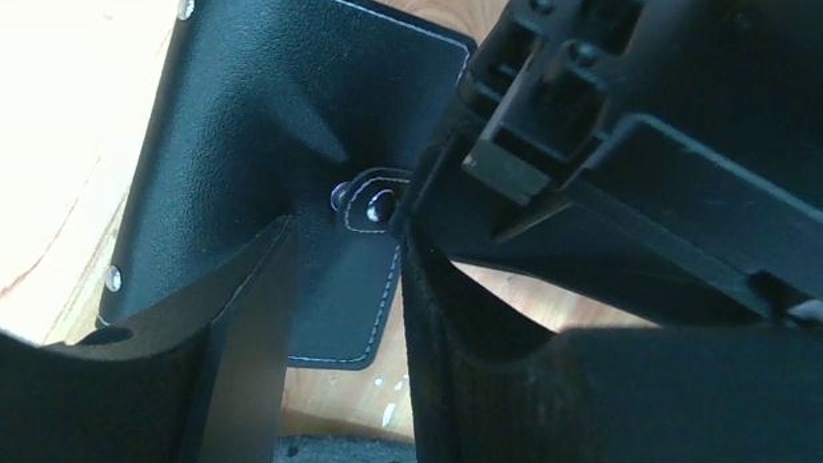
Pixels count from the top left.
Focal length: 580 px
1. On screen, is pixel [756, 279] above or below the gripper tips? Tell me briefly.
Pixel [756, 279] appears below the gripper tips in the frame.
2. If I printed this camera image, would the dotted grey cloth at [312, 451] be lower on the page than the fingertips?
Yes.
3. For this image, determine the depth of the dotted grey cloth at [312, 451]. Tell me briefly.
Maybe 7.3 in.
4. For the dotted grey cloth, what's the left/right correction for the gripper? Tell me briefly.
It comes to 0.5 in left.
